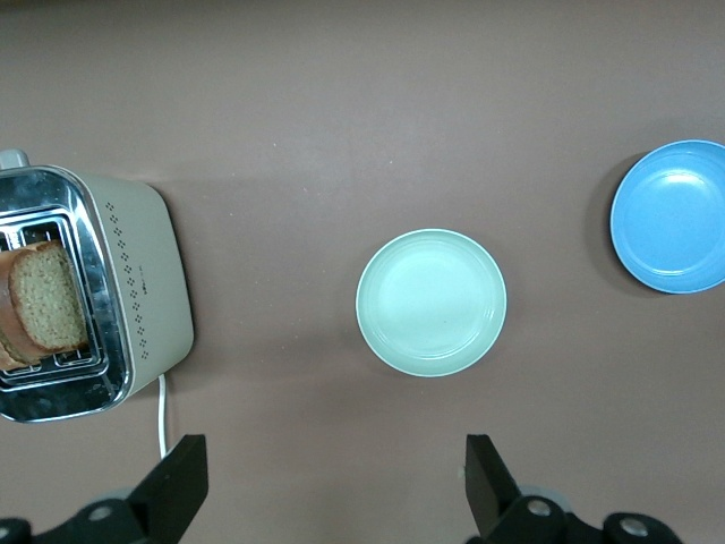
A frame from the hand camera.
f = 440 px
> Imagine wiping the image blank with a sideways stroke beginning at the left border. Does the toaster vanish ahead of the centre point?
yes
> As the camera sees it, are both 'the gripper isn't right of the toaster' and 'the toaster isn't left of the gripper' true?
no
